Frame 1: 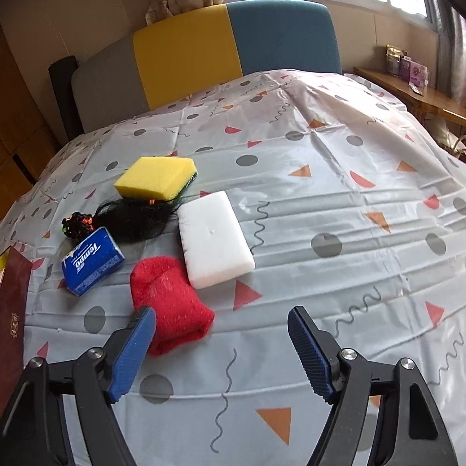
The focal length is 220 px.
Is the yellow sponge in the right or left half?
left
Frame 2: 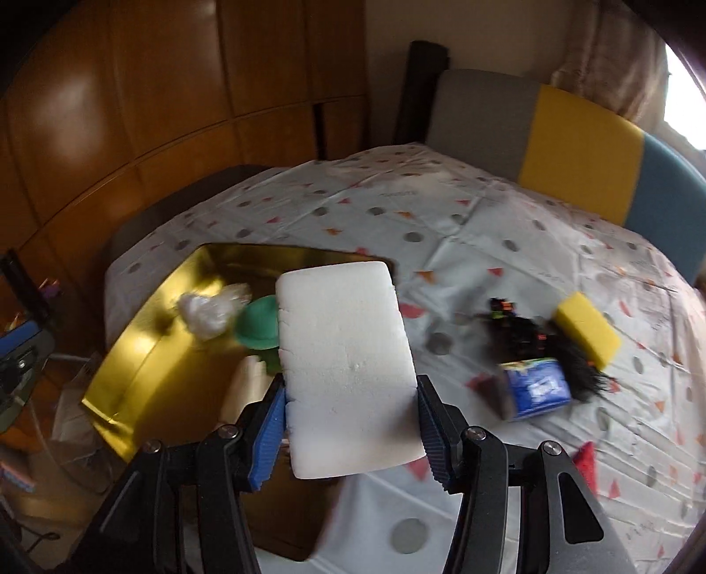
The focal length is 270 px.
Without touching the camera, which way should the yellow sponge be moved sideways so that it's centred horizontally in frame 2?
left
